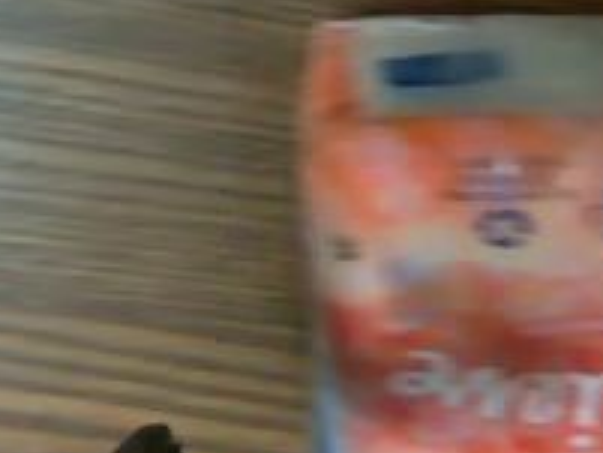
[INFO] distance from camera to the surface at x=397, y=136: 8.8 centimetres
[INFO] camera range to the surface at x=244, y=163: 11.8 centimetres
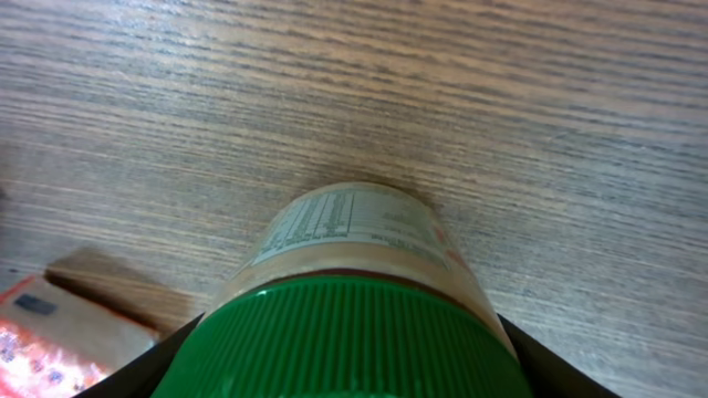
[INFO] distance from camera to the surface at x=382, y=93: 10.8 centimetres
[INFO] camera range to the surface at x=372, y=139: 11.2 centimetres
